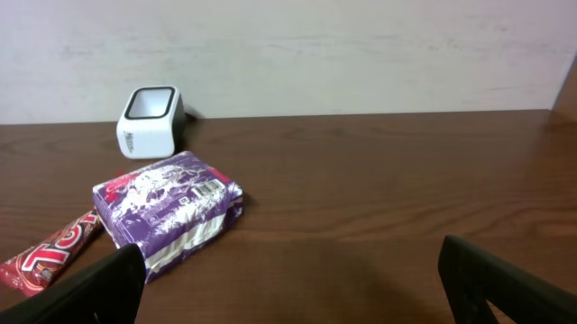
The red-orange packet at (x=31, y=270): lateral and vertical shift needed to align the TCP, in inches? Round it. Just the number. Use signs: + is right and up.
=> -9, -5
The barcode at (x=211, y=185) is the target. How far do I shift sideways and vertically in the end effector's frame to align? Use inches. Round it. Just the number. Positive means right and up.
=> -3, -3
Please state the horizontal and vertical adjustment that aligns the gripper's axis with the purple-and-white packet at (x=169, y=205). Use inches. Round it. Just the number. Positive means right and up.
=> -4, -3
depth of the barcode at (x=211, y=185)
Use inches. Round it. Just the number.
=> 12
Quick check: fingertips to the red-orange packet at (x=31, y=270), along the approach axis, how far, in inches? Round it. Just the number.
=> 5
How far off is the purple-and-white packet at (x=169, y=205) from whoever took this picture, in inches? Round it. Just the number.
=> 11
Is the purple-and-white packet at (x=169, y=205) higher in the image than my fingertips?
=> yes
